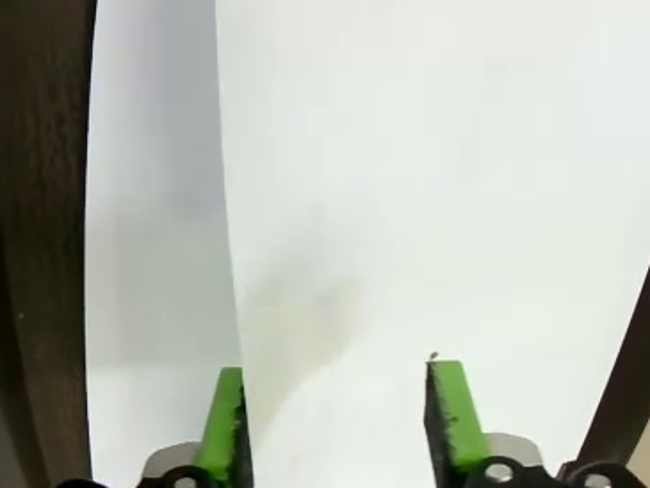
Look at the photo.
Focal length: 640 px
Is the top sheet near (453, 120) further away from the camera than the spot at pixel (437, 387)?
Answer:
Yes.
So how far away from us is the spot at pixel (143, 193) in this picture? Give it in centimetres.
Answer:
It's about 15.7 cm away.
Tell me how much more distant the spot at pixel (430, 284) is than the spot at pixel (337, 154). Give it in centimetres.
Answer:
by 3.8 cm
